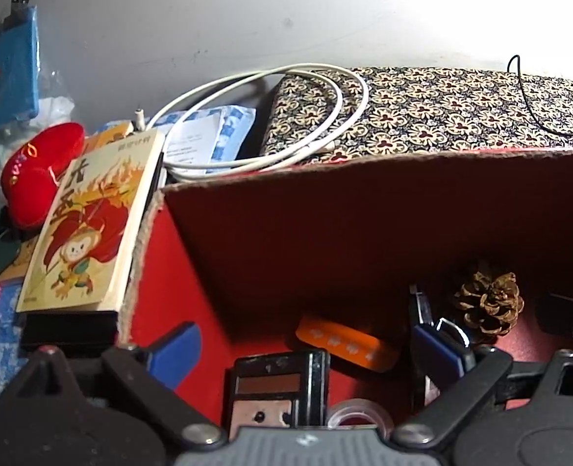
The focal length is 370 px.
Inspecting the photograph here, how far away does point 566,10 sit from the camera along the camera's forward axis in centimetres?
33.5

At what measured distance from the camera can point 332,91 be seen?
435 millimetres

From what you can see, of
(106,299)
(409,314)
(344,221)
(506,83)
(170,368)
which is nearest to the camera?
(170,368)

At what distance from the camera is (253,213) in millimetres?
175

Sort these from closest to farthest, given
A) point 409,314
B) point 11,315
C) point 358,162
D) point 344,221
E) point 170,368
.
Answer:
point 170,368 < point 358,162 < point 344,221 < point 409,314 < point 11,315

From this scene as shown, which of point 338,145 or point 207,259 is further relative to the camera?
point 338,145

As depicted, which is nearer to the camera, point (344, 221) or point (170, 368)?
point (170, 368)

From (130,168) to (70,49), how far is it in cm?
33.2

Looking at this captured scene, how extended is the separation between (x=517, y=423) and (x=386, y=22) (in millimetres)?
497

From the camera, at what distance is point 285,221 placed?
0.179 metres

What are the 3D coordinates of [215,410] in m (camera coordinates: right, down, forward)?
(-0.043, 0.103, 0.194)

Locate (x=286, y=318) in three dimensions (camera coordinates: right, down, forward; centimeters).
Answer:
(0.0, 5.7, 23.9)

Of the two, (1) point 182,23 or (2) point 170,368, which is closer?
(2) point 170,368

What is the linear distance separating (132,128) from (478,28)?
51.2cm

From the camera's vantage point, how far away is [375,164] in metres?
0.153

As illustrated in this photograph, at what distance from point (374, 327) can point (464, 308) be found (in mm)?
59

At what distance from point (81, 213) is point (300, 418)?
28.0 cm

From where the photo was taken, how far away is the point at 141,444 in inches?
2.16

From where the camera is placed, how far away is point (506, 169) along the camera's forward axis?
0.488ft

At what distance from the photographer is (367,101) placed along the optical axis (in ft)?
1.334

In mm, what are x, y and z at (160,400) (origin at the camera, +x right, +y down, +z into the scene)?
(-28, 36, 71)

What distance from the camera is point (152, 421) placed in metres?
0.066

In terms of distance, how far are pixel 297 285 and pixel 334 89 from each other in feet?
0.935
